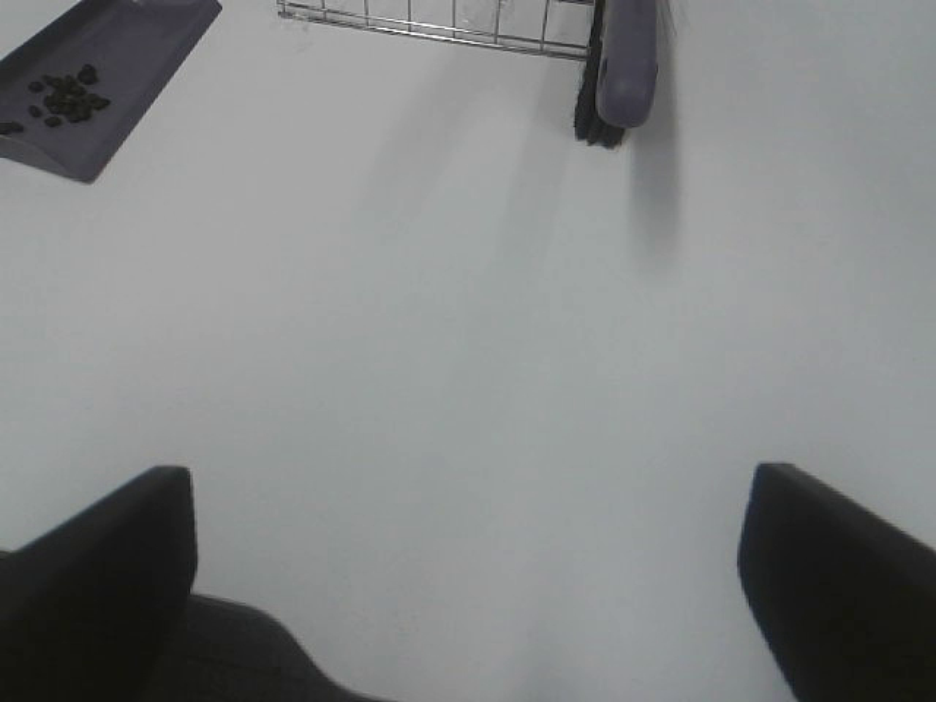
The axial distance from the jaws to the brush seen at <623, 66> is 27.7 centimetres.
